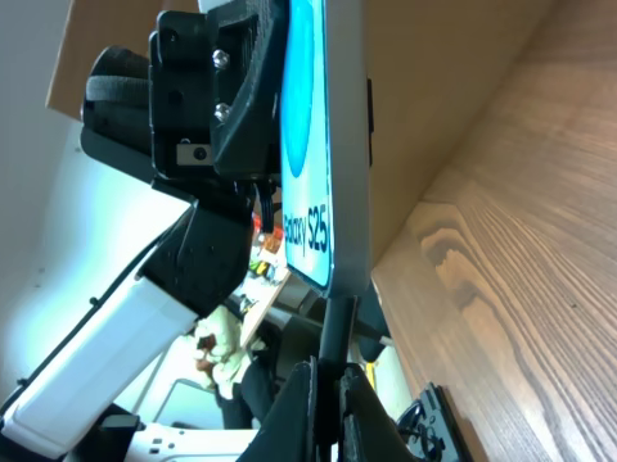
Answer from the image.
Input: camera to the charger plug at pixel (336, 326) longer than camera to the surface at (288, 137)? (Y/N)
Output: N
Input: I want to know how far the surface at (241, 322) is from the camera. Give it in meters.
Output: roughly 2.36 m
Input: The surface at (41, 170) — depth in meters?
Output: roughly 2.15 m
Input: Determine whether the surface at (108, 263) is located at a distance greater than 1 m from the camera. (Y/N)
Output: Y
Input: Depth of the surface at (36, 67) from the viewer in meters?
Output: roughly 1.97 m
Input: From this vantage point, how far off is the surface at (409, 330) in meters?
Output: roughly 0.68 m
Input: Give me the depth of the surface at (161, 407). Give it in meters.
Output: roughly 2.81 m
